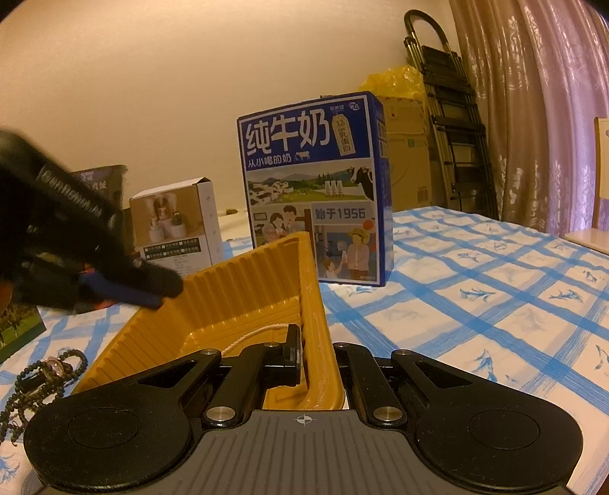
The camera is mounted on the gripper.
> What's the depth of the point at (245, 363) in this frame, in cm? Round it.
8cm
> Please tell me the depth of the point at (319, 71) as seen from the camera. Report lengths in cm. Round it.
120cm
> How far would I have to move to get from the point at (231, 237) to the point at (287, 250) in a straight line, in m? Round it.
0.55m
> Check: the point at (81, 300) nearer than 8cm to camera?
No
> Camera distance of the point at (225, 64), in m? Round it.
1.06m
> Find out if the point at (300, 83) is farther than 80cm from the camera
Yes
